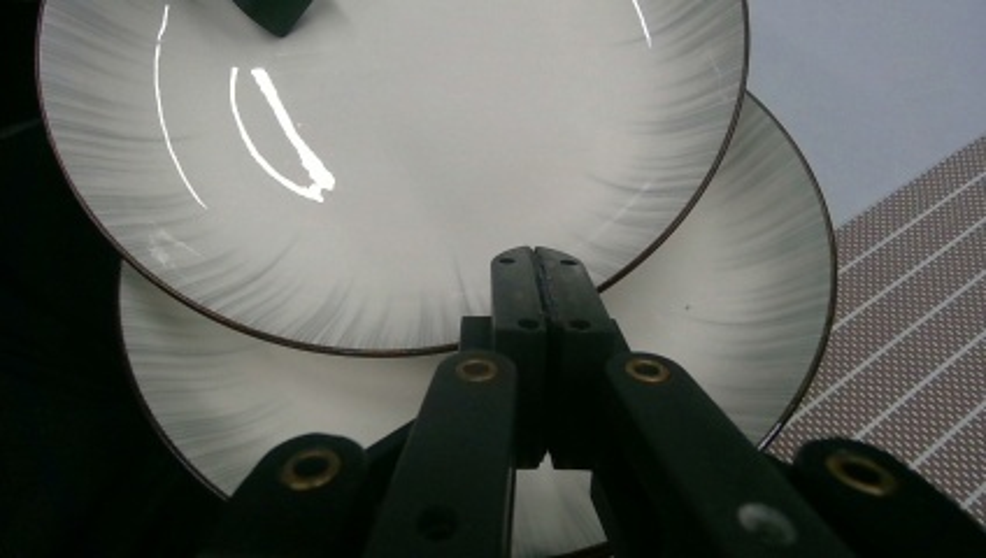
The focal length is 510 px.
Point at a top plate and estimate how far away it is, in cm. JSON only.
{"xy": [310, 170], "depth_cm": 16.2}
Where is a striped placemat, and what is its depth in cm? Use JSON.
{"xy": [894, 396], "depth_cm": 14.2}
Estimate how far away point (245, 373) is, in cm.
11.9
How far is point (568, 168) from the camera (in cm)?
16.2
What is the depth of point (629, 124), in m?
0.159
